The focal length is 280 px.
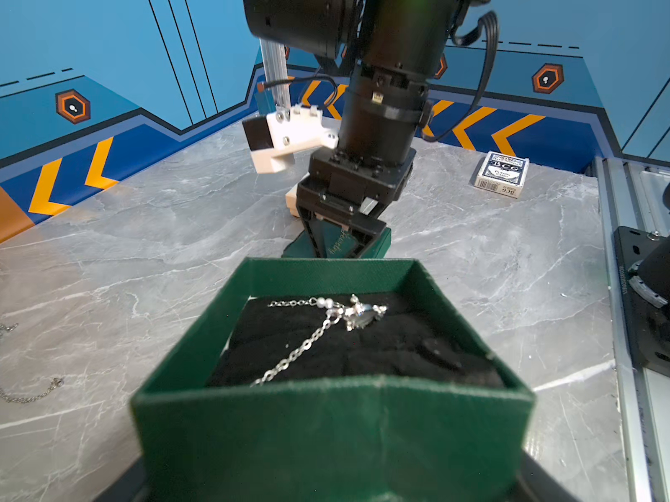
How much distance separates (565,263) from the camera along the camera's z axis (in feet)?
1.124

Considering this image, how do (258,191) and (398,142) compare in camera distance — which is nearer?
(398,142)

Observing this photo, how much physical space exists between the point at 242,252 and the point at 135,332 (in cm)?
13.8

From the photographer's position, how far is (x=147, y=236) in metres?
0.394

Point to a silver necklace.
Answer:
[356,315]

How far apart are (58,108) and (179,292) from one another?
0.366 metres

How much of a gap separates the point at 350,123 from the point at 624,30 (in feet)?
1.700

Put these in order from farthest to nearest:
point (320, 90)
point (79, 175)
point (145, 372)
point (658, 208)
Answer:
point (320, 90)
point (79, 175)
point (658, 208)
point (145, 372)

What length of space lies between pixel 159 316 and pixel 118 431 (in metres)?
0.103

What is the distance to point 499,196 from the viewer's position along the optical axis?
1.435ft

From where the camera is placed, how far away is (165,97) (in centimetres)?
55.5

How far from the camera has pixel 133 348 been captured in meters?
0.281

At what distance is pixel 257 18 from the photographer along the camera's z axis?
168mm

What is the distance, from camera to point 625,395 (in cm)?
24.4

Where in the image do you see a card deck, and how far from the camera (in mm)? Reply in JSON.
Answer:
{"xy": [501, 174], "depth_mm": 444}

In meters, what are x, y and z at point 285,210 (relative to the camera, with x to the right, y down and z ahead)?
(-0.076, -0.058, 0.427)

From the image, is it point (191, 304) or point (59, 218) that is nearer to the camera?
point (191, 304)

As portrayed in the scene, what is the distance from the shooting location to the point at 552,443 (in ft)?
0.726

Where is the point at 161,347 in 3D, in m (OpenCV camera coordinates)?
(-0.173, 0.090, 0.281)
